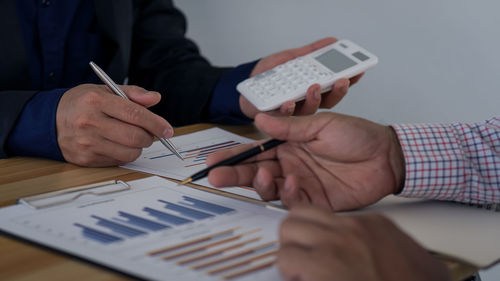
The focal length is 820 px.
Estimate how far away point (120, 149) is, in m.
0.849
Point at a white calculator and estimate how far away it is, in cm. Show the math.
Location: (306, 74)
Edge pixels: (244, 96), (369, 52)
Size in the image = √((369 − 244)² + (96 − 52)²) = 133 px
Real size ≈ 16.2 cm
Distance = focal length × real size / size in the image = 820 × 16.2 / 133 = 99.9 cm
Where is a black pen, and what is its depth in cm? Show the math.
Location: (235, 159)
Edge pixels: (180, 183), (285, 141)
Size in the image = √((285 − 180)² + (183 − 141)²) = 113 px
Real size ≈ 10.5 cm
Distance = focal length × real size / size in the image = 820 × 10.5 / 113 = 76.2 cm
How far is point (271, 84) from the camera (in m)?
0.997
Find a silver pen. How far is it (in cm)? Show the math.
Location: (124, 96)
Edge pixels: (90, 62), (182, 159)
Size in the image = √((182 − 90)² + (159 − 62)²) = 134 px
Real size ≈ 14.0 cm
Distance = focal length × real size / size in the image = 820 × 14.0 / 134 = 85.7 cm
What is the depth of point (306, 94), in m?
0.968
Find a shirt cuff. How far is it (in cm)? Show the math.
Location: (431, 161)
Edge pixels: (417, 124), (446, 199)
Size in the image = √((446 − 417)² + (199 − 124)²) = 80 px
Real size ≈ 7.6 cm
Distance = focal length × real size / size in the image = 820 × 7.6 / 80 = 77.9 cm
